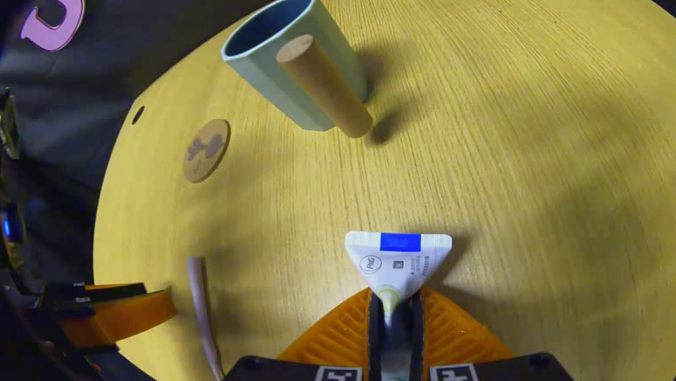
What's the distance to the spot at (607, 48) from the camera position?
112 mm

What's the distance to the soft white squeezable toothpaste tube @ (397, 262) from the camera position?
108 mm

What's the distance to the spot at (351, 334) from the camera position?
93 mm

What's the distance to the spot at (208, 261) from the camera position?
213 mm

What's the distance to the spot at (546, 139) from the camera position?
124 mm

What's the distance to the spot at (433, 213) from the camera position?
144 mm

